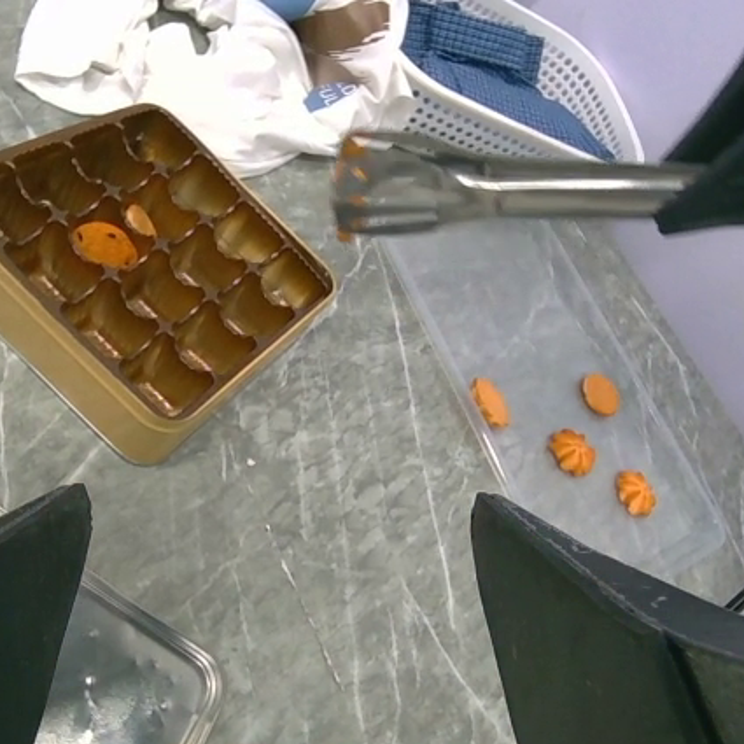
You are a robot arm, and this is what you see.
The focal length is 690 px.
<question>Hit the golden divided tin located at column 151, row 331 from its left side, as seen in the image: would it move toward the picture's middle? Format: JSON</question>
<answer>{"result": "yes"}</answer>
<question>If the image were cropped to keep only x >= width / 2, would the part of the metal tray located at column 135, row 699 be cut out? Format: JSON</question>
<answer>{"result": "yes"}</answer>
